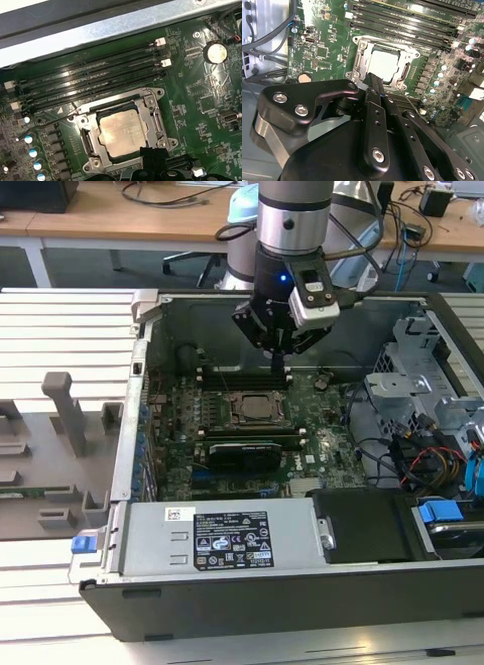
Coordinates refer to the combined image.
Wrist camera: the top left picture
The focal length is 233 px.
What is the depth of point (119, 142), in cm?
23.6
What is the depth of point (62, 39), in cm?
8.7
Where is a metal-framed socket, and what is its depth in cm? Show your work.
Position in the image: (122, 130)
Endpoints: (81, 141), (162, 120)
Size in the image = sqrt((162 - 81)^2 + (141 - 120)^2) = 84 px
True size ≈ 8.6 cm
Depth = focal length * true size / size in the image = 233 * 8.6 / 84 = 23.9 cm
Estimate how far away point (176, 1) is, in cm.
8.8
